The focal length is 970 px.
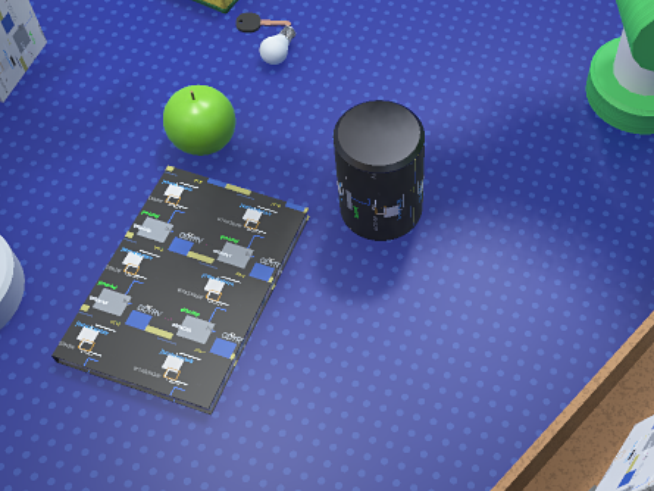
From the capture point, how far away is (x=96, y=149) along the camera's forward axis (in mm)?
927

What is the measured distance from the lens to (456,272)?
833 millimetres

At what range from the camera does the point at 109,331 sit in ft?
2.662

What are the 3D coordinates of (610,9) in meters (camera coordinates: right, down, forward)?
(0.297, -0.248, 0.986)

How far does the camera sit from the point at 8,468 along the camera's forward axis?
30.35 inches

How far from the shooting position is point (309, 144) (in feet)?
3.004

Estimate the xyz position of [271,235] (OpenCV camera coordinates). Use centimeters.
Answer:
(-4.7, -0.8, 84.9)

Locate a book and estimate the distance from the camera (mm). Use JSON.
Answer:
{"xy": [184, 290], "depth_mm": 827}

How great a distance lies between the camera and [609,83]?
0.889m

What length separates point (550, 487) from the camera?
2.379 feet

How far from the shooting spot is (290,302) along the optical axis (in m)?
0.829
